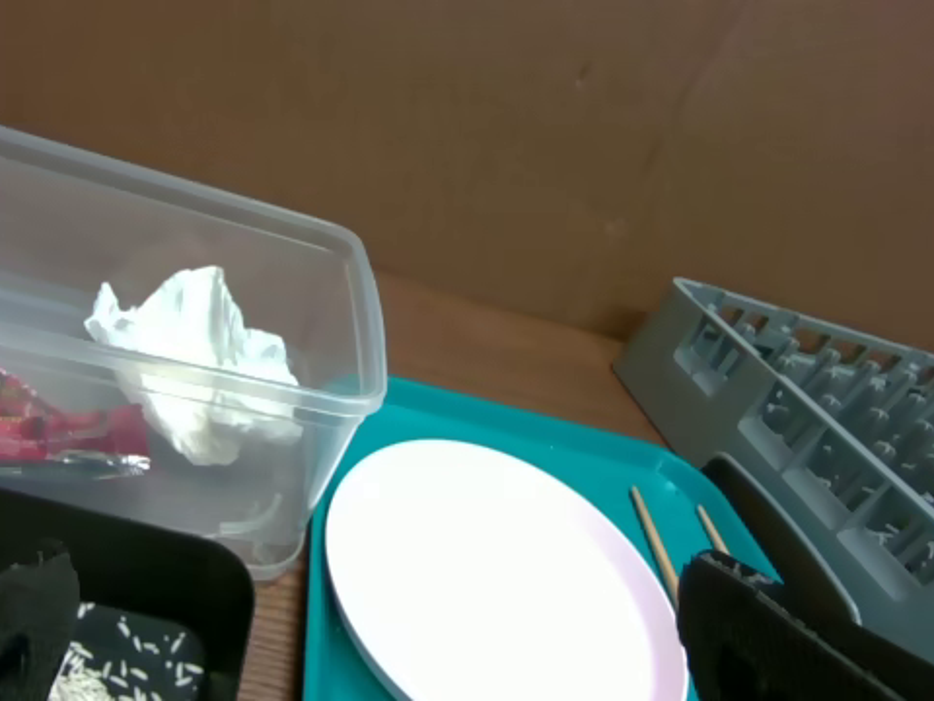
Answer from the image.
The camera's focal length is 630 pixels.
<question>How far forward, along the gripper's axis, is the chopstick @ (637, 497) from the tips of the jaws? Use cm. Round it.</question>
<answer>28 cm</answer>
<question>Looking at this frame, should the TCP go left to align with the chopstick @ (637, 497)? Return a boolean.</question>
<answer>false</answer>
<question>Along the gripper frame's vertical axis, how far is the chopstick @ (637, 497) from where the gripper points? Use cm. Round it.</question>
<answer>down 21 cm</answer>
